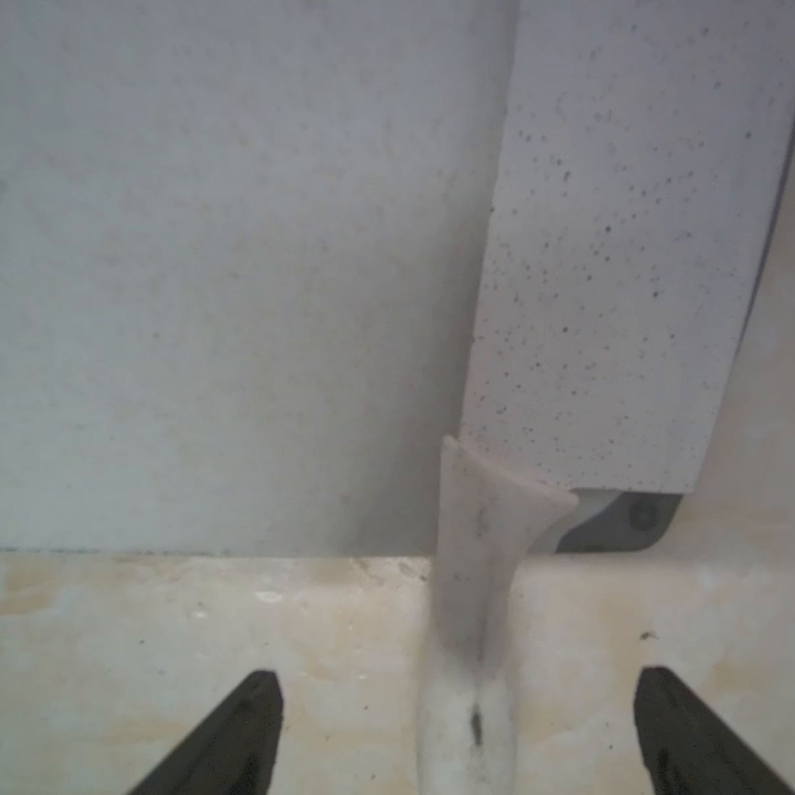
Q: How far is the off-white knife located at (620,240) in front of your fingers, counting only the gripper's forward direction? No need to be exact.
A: 4 cm
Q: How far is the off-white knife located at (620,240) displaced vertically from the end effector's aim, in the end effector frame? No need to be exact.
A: 8 cm up
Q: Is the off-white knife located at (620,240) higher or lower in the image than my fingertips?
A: higher
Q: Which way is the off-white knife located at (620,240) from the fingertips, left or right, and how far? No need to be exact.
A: 3 cm to the right
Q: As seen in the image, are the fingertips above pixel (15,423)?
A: no
